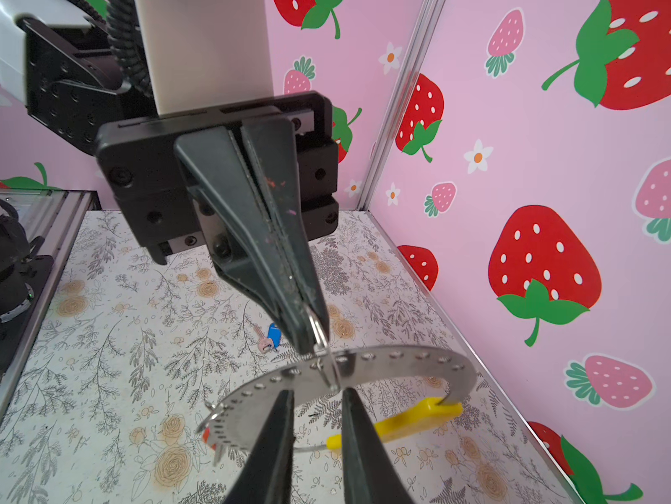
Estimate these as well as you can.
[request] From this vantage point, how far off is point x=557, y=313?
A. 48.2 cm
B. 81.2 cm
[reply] A
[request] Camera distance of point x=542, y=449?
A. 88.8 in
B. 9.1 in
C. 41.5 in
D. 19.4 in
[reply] D
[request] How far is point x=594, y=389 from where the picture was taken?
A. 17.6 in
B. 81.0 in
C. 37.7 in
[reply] A
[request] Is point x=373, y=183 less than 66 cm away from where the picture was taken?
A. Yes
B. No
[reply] B
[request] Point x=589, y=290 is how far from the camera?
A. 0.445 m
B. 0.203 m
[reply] A
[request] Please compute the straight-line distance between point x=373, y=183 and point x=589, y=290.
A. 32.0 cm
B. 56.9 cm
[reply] B
